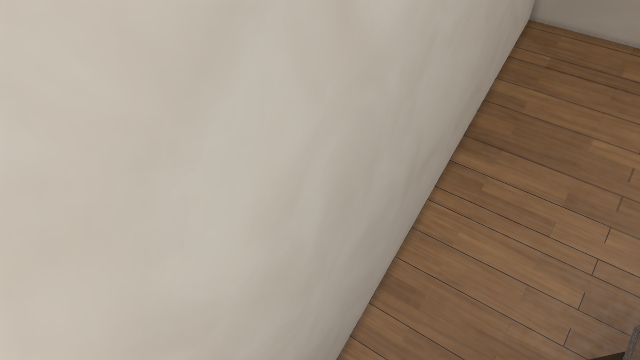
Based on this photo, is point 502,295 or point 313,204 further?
point 502,295

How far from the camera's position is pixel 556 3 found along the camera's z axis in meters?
2.516

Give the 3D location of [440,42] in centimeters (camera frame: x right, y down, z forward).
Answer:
(36.1, -41.2, 128.1)

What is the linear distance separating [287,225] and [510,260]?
155.9cm

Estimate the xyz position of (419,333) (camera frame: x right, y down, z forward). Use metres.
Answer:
(0.464, 0.716, 1.995)

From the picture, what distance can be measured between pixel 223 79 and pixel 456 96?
146.6 cm

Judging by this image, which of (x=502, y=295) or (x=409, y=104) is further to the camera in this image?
(x=502, y=295)

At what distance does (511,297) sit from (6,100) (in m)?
2.099

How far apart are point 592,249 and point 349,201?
4.903ft

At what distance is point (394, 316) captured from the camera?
204.9 cm

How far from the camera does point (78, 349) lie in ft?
1.726

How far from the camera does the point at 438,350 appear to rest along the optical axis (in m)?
1.948

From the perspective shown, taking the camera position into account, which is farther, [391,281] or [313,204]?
[391,281]

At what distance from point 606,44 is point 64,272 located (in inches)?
117.40

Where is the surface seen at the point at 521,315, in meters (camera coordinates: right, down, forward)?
(0.919, 0.618, 1.950)

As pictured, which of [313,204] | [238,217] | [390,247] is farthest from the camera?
[390,247]

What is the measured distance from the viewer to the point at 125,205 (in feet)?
1.616

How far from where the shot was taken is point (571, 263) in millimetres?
2011

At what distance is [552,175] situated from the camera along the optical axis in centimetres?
222.0

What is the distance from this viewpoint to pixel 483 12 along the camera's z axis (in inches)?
62.44

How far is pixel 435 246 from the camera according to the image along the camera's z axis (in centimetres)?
216.5

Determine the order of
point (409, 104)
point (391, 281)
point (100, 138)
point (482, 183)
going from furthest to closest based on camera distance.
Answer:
point (482, 183)
point (391, 281)
point (409, 104)
point (100, 138)

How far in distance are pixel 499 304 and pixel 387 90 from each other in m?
1.391
